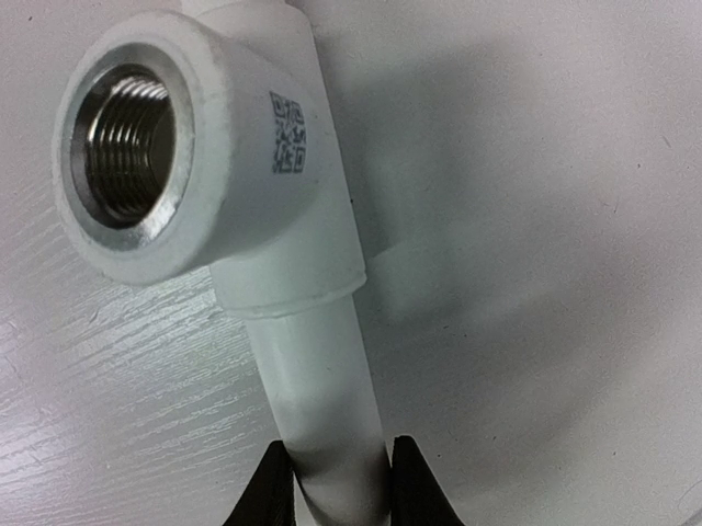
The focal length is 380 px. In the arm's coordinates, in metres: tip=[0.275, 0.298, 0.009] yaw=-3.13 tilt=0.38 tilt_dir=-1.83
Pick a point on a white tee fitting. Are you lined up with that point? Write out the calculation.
White tee fitting: at (195, 159)
Spot straight below the gripper: (351, 452)
Offset right in the picture ≈ -0.024 m
Offset up in the picture ≈ 0.068 m
Picture right, in the arm's axes = (cos(yaw), sin(yaw)) = (cos(-3.13), sin(-3.13)) = (-1.000, -0.012)
Picture up, in the arm's axes = (-sin(yaw), cos(yaw)) = (0.012, -1.000)
Move = offset right · picture right + offset up · picture up = -0.024 · (-1.000, -0.012) + 0.068 · (0.012, -1.000) = (0.025, -0.068) m
Goal = tip + move = (0.275, 0.298) + (0.025, -0.068) = (0.300, 0.230) m
Distance to move = √(0.025² + (-0.068)²) = 0.072 m
Lined up (within 0.02 m)? 0.072 ≥ 0.02, so no
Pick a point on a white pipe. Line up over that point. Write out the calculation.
White pipe: at (310, 356)
Spot straight below the gripper: (351, 452)
Offset right in the picture ≈ -0.011 m
Offset up in the picture ≈ 0.034 m
Picture right, in the arm's axes = (cos(yaw), sin(yaw)) = (cos(-3.13), sin(-3.13)) = (-1.000, -0.012)
Picture up, in the arm's axes = (-sin(yaw), cos(yaw)) = (0.012, -1.000)
Move = offset right · picture right + offset up · picture up = -0.011 · (-1.000, -0.012) + 0.034 · (0.012, -1.000) = (0.011, -0.034) m
Goal = tip + move = (0.275, 0.298) + (0.011, -0.034) = (0.286, 0.264) m
Distance to move = √(0.011² + (-0.034)²) = 0.036 m
Lined up before moving (within 0.02 m)? 0.036 ≥ 0.02, so no
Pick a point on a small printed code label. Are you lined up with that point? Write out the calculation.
Small printed code label: at (291, 134)
Spot straight below the gripper: (351, 452)
Offset right in the picture ≈ -0.013 m
Offset up in the picture ≈ 0.074 m
Picture right, in the arm's axes = (cos(yaw), sin(yaw)) = (cos(-3.13), sin(-3.13)) = (-1.000, -0.012)
Picture up, in the arm's axes = (-sin(yaw), cos(yaw)) = (0.012, -1.000)
Move = offset right · picture right + offset up · picture up = -0.013 · (-1.000, -0.012) + 0.074 · (0.012, -1.000) = (0.014, -0.074) m
Goal = tip + move = (0.275, 0.298) + (0.014, -0.074) = (0.289, 0.224) m
Distance to move = √(0.014² + (-0.074)²) = 0.075 m
Lined up (within 0.02 m)? 0.075 ≥ 0.02, so no
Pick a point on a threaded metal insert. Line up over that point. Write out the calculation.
Threaded metal insert: at (125, 148)
Spot straight below the gripper: (351, 452)
Offset right in the picture ≈ -0.039 m
Offset up in the picture ≈ 0.073 m
Picture right, in the arm's axes = (cos(yaw), sin(yaw)) = (cos(-3.13), sin(-3.13)) = (-1.000, -0.012)
Picture up, in the arm's axes = (-sin(yaw), cos(yaw)) = (0.012, -1.000)
Move = offset right · picture right + offset up · picture up = -0.039 · (-1.000, -0.012) + 0.073 · (0.012, -1.000) = (0.040, -0.073) m
Goal = tip + move = (0.275, 0.298) + (0.040, -0.073) = (0.315, 0.225) m
Distance to move = √(0.040² + (-0.073)²) = 0.083 m
Lined up before moving (within 0.02 m)? 0.083 ≥ 0.02, so no
